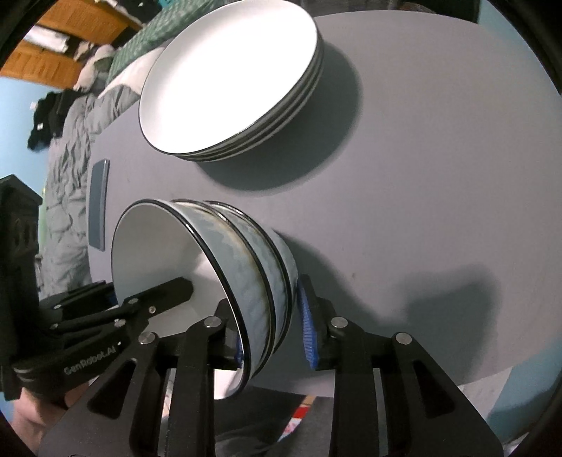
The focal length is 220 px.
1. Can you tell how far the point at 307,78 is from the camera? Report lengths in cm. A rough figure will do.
12 centimeters
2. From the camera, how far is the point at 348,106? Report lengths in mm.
136 millimeters
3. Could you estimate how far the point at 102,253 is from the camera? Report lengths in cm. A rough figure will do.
28 centimeters
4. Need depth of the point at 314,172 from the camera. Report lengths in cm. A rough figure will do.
15 centimeters
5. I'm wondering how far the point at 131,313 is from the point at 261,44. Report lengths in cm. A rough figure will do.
23 centimeters
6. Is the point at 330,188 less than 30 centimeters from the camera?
Yep
